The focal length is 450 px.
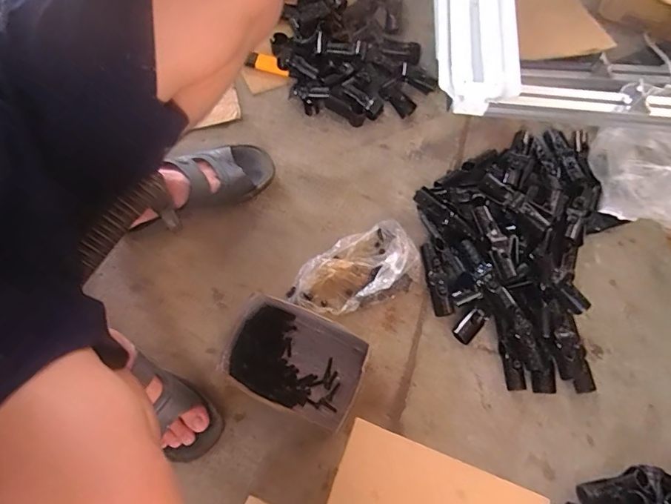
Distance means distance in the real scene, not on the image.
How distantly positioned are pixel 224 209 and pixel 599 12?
954mm

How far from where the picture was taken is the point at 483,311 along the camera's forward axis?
742 millimetres

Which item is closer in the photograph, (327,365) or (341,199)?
(327,365)

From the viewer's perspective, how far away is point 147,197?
23.69 inches

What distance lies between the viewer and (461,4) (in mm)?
766

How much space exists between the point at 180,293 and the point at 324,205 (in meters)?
0.295

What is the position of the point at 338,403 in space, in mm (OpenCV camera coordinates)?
(4, 236, 701)

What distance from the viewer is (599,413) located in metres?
0.724

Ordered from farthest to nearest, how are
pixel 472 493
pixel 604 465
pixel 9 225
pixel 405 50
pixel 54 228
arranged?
pixel 405 50
pixel 604 465
pixel 472 493
pixel 54 228
pixel 9 225

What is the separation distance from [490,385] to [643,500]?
24.1 cm

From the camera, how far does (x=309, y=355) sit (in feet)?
2.381

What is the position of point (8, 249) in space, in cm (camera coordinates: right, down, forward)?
(-31.5, -0.2, 43.2)

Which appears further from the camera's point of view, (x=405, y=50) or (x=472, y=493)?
(x=405, y=50)

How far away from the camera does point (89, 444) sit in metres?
0.301

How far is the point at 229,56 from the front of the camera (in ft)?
1.641

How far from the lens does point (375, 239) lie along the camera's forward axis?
79.7cm

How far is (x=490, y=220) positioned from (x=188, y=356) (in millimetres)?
545

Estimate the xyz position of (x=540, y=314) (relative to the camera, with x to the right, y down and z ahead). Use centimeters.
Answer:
(32.9, 10.1, 72.2)

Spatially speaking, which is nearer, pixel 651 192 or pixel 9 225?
pixel 9 225

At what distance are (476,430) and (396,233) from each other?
33.9cm

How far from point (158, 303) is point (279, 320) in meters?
0.208

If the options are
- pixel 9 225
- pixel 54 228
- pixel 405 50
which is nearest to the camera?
pixel 9 225

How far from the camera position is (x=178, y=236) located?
0.790 metres
